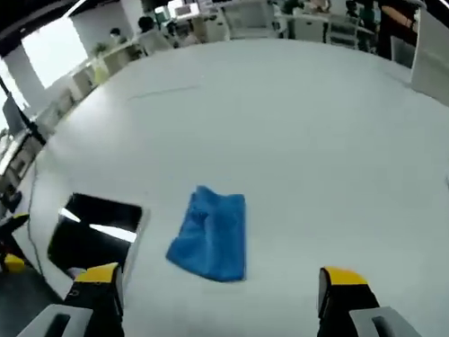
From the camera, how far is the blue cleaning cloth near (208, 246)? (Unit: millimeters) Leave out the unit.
211
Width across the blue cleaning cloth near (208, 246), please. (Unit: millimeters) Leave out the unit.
81
